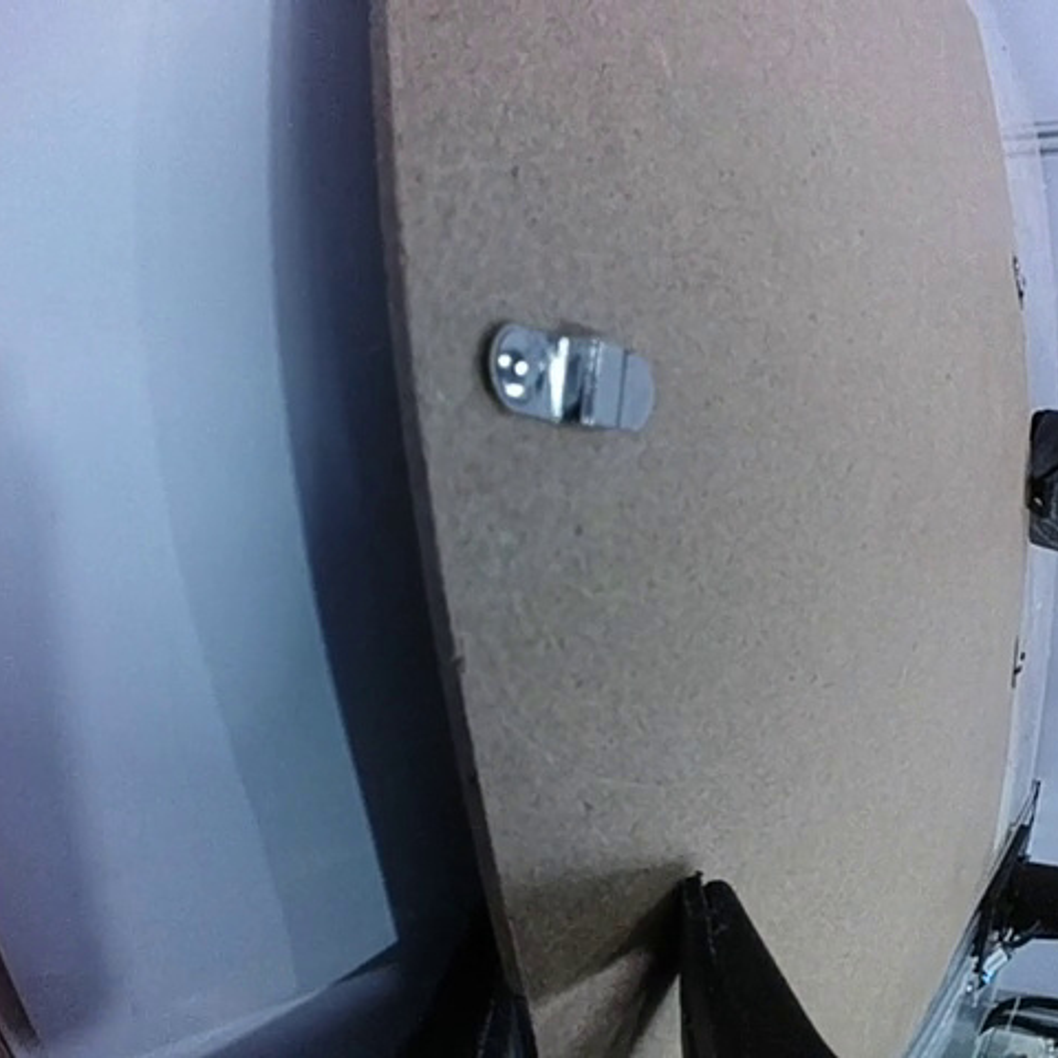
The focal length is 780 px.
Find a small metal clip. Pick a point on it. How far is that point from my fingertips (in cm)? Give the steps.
Where the fingertips would meet: at (606, 915), depth ~ 9.4 cm
Small metal clip: at (558, 375), depth ~ 8.5 cm
Ahead = object depth - fingertip depth = 8.5 - 9.4 = -0.9 cm
Right of the fingertips ~ -0.6 cm
Down from the fingertips ~ -6.8 cm
Distance = sqrt(ahead**2 + right**2 + down**2) = sqrt((-0.9)**2 + (-0.6)**2 + (-6.8)**2) = 6.9 cm
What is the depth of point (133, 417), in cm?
6.1
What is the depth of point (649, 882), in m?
0.102
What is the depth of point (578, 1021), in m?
0.090
